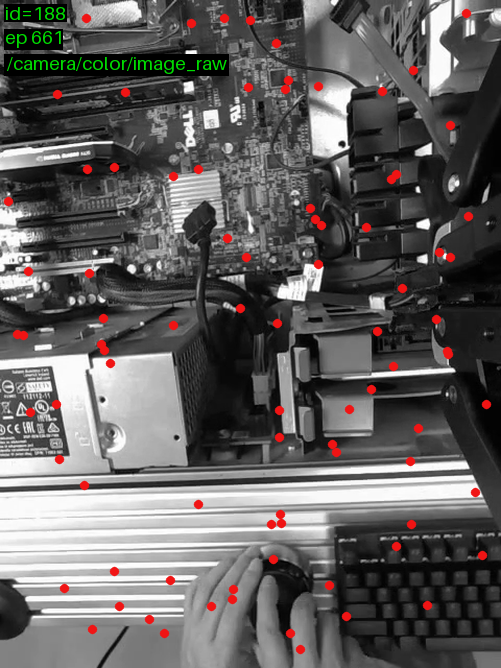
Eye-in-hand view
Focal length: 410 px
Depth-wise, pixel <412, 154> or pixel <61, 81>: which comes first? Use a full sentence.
Between pixel <412, 154> and pixel <61, 81>, the one closer to the camera is pixel <412, 154>.
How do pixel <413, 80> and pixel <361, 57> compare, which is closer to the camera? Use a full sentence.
Checking pixel <413, 80> against pixel <361, 57>, the one with less depth is pixel <413, 80>.
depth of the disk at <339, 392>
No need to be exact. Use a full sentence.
From the viewpoint of this photo, the disk at <339, 392> is 22 centimeters away.
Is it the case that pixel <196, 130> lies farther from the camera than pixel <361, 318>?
yes
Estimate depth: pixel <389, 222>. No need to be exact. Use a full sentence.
Pixel <389, 222> sits 25 centimeters from the camera.
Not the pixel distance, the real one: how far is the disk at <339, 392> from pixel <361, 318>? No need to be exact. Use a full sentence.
From the disk at <339, 392> to pixel <361, 318> it is 4 centimeters.
